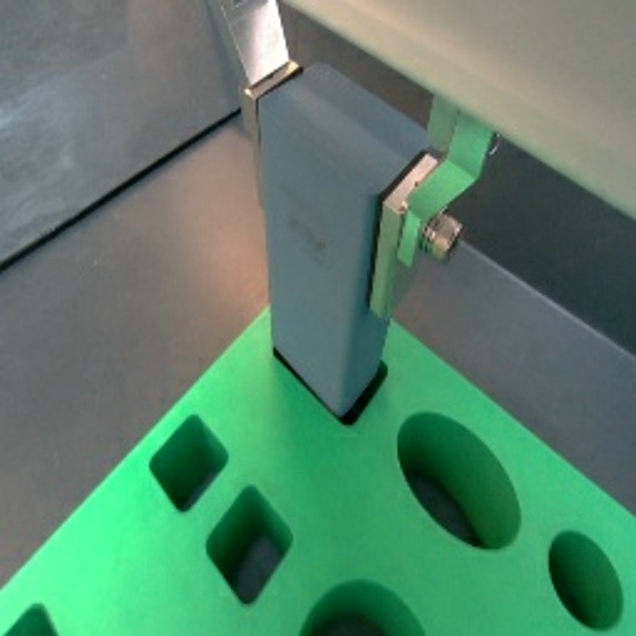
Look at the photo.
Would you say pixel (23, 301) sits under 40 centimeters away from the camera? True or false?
True.
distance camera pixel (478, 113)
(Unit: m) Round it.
Roughly 0.07 meters.
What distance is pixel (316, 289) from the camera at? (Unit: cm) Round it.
Roughly 15 centimeters.
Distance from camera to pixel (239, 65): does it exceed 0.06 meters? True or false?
True.
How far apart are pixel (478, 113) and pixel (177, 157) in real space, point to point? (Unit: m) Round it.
Roughly 0.35 meters.
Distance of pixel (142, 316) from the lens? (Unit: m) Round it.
Roughly 0.28 meters.
